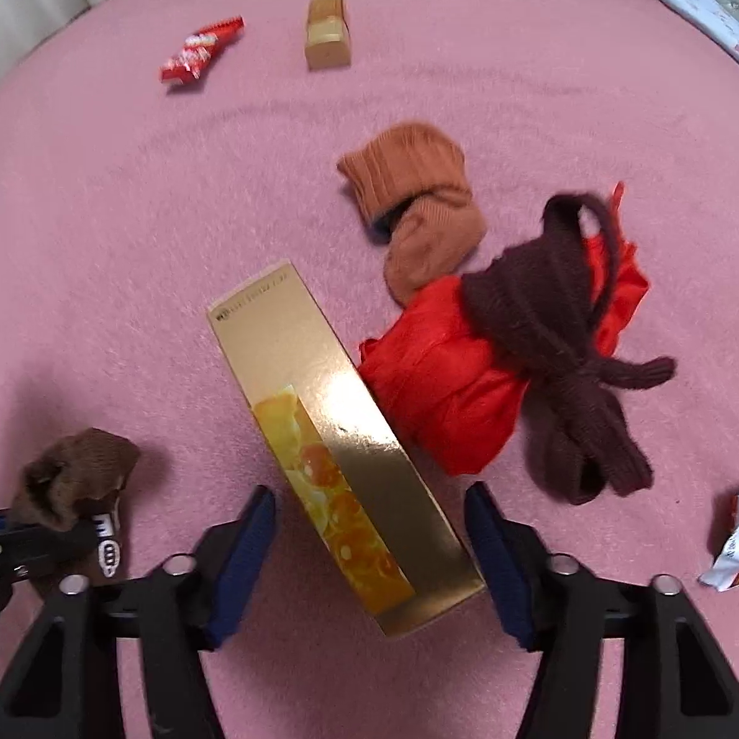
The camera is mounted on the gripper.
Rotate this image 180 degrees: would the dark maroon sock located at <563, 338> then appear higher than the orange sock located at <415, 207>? Yes.
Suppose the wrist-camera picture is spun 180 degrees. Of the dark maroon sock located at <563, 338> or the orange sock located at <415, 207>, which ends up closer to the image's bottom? The orange sock.
